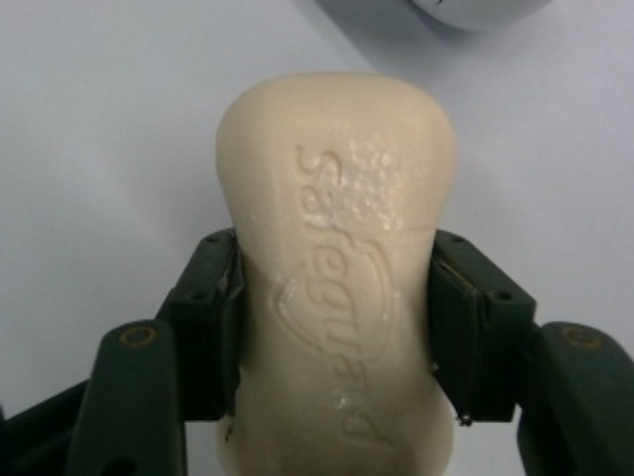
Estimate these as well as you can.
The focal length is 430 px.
- distance from camera to the surface at column 280, row 256 (centimetres): 8
- distance from camera to the surface at column 205, row 435 (centimetres): 16
- distance from camera to the surface at column 207, row 100 (centimetres): 17
- distance from camera to the surface at column 294, row 306 (centimetres): 8
- distance from camera to the surface at column 175, row 80 (centimetres): 17
- distance from camera to the surface at column 321, row 348 (centimetres): 8
